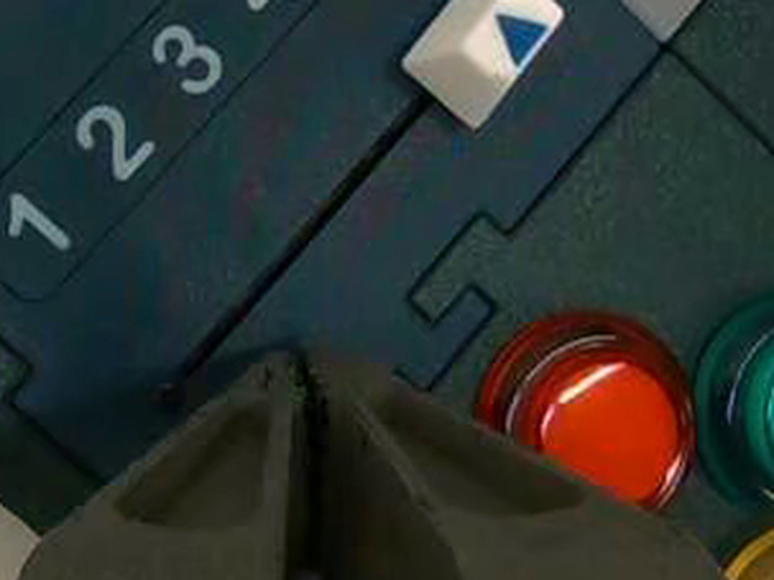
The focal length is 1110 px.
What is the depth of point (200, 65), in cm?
15.0
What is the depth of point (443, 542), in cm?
8.3
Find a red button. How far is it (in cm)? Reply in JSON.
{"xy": [583, 384], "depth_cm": 14.9}
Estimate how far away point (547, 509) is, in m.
0.090
